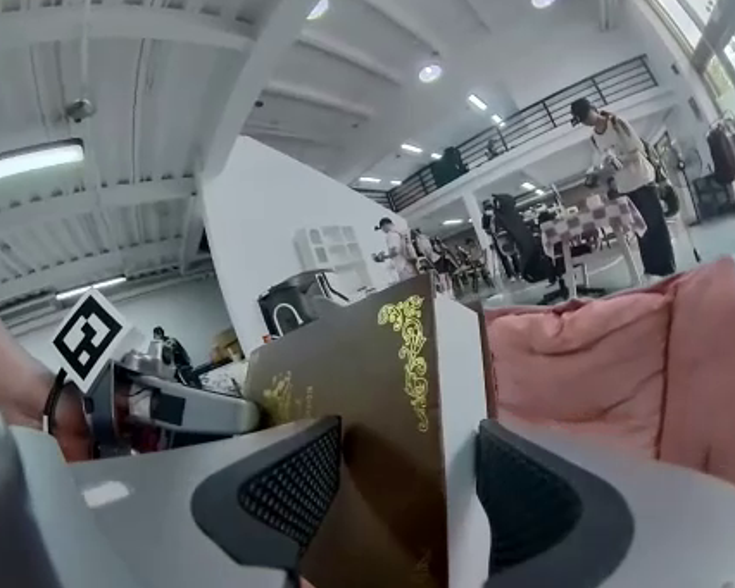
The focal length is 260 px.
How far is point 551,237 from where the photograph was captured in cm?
145.4

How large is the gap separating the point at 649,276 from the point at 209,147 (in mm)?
3779

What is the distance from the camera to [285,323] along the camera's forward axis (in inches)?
78.12

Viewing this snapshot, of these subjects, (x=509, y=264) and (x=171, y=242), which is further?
(x=509, y=264)

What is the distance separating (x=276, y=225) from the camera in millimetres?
3553

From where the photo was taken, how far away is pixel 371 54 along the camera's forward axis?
4.861 meters

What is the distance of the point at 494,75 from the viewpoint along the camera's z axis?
4.399m

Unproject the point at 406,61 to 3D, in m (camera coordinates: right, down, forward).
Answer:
(0.740, -5.744, 5.127)

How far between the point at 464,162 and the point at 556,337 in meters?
7.245

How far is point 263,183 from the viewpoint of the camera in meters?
3.565

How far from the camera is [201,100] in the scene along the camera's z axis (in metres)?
1.693

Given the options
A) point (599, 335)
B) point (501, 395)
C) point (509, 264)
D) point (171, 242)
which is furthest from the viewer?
point (509, 264)

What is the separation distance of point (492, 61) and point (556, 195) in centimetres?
350.1

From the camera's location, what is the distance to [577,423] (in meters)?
0.366

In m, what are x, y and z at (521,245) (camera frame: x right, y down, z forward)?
(1.257, -0.407, 1.889)

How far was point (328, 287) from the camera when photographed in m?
2.441

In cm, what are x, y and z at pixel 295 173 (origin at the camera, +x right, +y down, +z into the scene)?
(-119.8, -194.5, 404.2)

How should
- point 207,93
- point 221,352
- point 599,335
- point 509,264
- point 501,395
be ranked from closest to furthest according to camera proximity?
point 599,335 → point 501,395 → point 207,93 → point 221,352 → point 509,264

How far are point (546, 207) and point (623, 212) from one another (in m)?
5.068

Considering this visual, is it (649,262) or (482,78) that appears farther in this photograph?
(482,78)

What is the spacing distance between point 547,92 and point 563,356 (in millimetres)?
6948

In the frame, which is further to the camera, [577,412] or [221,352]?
[221,352]

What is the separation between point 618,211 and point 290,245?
3.586 meters
